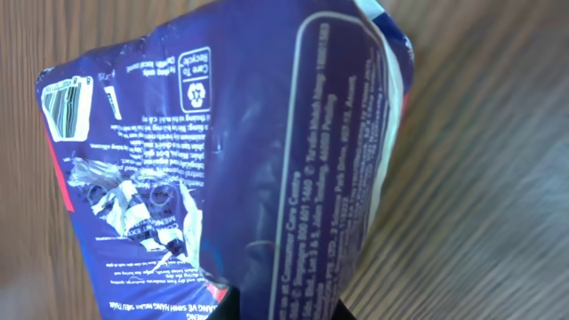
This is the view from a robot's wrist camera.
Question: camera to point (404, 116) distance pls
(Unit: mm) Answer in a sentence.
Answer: Its depth is about 109 millimeters.

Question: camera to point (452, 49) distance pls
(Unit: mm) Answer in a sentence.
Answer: Its depth is about 97 millimeters.

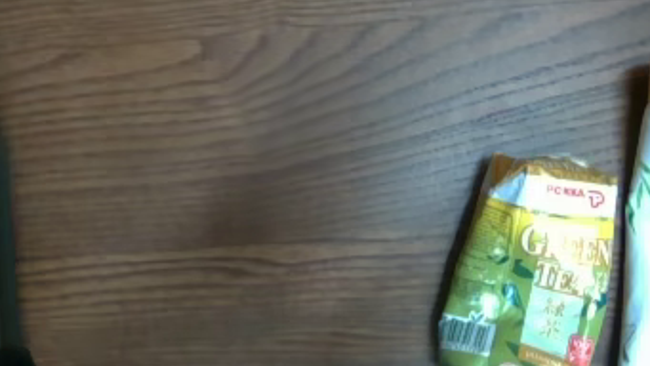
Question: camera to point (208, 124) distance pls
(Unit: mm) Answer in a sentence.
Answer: Its depth is about 366 millimeters.

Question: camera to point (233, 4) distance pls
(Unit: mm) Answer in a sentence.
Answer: Its depth is about 366 millimeters.

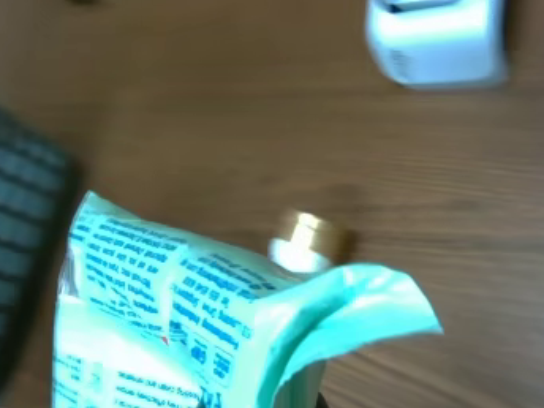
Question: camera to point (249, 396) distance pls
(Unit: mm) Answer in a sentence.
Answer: Its depth is about 72 millimeters.

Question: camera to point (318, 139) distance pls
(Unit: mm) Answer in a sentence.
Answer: Its depth is about 465 millimeters.

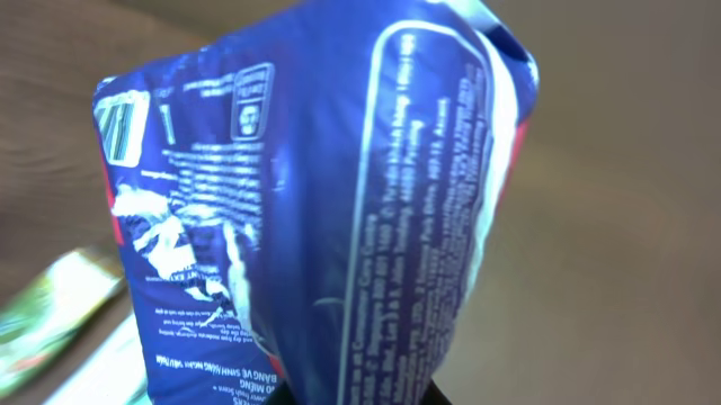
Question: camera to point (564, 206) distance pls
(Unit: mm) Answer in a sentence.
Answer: Its depth is about 472 millimeters.

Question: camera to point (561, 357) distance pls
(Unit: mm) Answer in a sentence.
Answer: Its depth is about 394 millimeters.

